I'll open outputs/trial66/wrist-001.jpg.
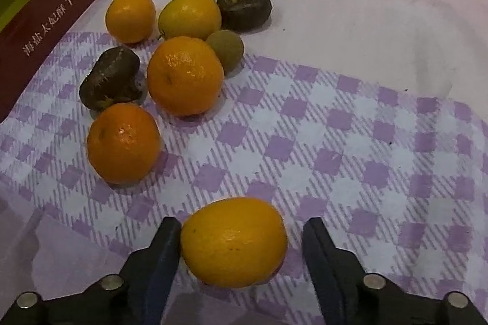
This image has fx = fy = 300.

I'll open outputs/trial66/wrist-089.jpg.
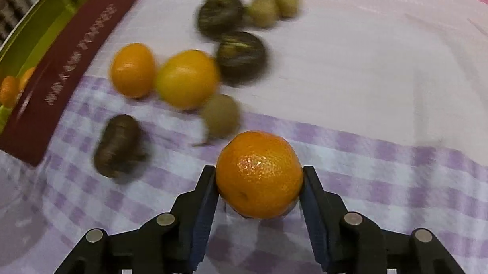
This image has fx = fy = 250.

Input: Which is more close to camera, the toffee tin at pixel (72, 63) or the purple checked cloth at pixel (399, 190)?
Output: the purple checked cloth
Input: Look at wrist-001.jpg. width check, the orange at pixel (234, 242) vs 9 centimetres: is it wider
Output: no
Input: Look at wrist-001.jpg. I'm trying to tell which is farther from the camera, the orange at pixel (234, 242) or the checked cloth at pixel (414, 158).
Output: the checked cloth
